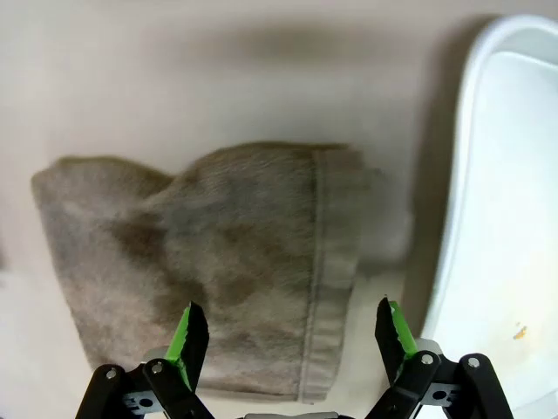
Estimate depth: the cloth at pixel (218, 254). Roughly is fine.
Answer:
0.14 metres
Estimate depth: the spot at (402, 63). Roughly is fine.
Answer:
0.12 metres
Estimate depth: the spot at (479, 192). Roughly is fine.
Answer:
0.14 metres
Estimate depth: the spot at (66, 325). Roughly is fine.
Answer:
0.19 metres
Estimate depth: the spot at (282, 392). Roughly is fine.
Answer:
0.18 metres
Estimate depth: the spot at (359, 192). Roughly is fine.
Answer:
0.13 metres
